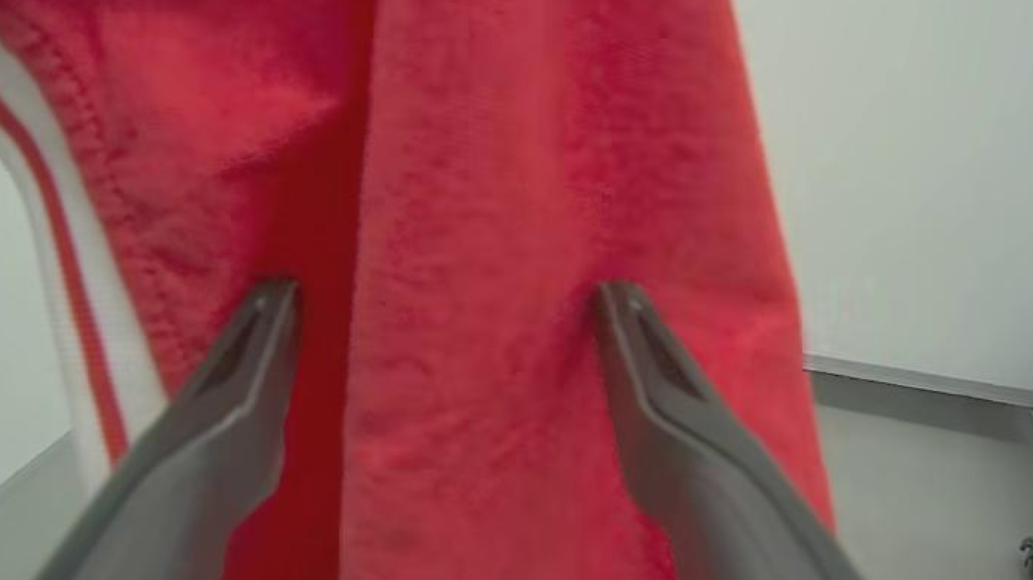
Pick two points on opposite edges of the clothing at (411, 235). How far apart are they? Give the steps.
Physical size ≈ 11.1 cm
Endpoints: (52, 313), (764, 160)
Apparent size = sqrt((764 - 52)^2 + (313 - 160)^2) = 728 px
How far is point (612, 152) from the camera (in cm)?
11.5
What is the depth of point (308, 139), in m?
0.108
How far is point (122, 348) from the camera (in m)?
0.108
